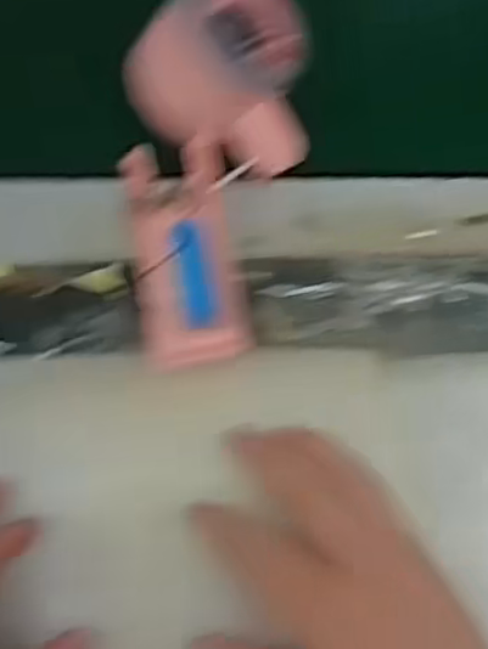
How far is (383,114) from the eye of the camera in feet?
2.501

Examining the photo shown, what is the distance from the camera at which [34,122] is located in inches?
24.23

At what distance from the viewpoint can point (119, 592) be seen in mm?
336

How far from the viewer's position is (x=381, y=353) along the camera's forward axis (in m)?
0.375

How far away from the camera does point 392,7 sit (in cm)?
74.2

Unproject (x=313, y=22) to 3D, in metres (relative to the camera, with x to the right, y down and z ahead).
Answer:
(0.059, -0.246, 0.738)

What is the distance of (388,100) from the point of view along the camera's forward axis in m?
0.762

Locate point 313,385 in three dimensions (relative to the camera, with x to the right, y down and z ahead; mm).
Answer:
(31, 28, 367)

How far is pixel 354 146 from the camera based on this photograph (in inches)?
30.05

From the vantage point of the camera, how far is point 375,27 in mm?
745

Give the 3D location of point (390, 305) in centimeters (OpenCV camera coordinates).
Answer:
(6.6, -0.7, 37.8)

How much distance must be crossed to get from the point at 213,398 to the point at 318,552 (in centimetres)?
8.7

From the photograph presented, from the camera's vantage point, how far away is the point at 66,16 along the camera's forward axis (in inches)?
25.02

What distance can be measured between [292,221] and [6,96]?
303 millimetres
